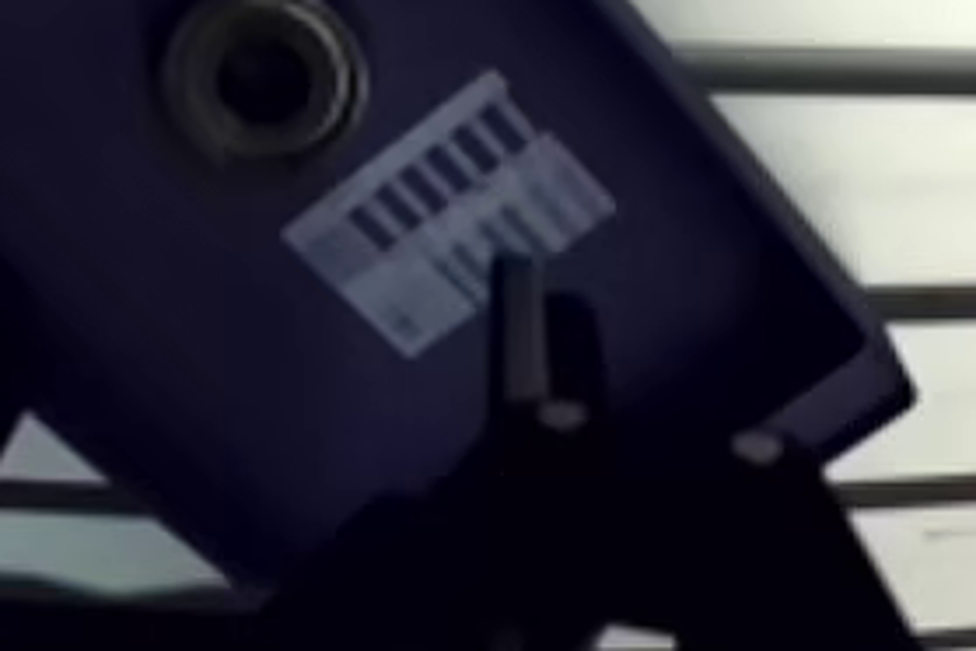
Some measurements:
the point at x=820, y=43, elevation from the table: 0mm
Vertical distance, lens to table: 221mm
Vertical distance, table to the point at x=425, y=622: 149mm
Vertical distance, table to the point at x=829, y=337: 19mm
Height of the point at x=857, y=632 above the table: 149mm
